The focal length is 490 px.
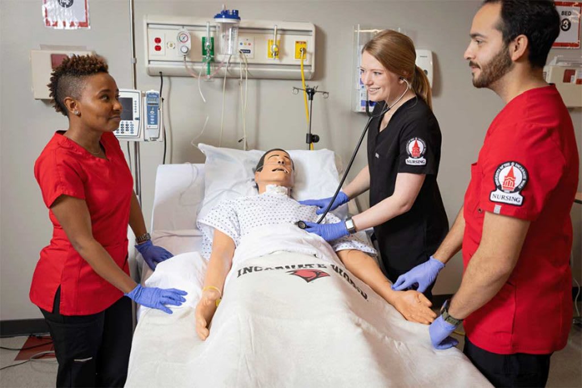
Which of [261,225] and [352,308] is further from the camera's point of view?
[261,225]

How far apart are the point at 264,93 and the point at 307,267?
4.39ft

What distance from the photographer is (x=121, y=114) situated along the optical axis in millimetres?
2043

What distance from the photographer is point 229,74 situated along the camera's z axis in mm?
2496

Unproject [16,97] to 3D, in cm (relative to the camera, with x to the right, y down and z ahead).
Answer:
(-136, -47, 240)

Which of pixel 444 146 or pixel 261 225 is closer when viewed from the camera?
pixel 261 225

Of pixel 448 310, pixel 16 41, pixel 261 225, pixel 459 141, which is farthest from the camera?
pixel 459 141

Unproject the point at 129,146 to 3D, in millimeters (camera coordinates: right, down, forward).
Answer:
(-850, -252, 2561)

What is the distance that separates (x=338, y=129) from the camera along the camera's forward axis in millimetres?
2693

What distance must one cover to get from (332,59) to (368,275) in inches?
52.9

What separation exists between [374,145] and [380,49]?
0.36m

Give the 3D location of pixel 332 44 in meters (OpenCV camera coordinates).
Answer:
(0.22, -0.80, 2.59)

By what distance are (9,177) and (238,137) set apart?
1.18 metres

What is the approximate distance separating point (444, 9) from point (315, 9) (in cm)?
73

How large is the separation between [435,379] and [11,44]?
7.81ft

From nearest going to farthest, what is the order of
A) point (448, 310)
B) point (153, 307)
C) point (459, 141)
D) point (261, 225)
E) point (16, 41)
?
point (448, 310)
point (153, 307)
point (261, 225)
point (16, 41)
point (459, 141)

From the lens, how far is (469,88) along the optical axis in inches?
110

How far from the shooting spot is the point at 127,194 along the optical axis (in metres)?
1.67

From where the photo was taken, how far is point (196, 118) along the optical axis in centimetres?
254

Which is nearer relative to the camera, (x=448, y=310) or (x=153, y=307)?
(x=448, y=310)

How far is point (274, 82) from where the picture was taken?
2584mm

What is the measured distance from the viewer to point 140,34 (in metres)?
2.43

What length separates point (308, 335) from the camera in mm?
1197
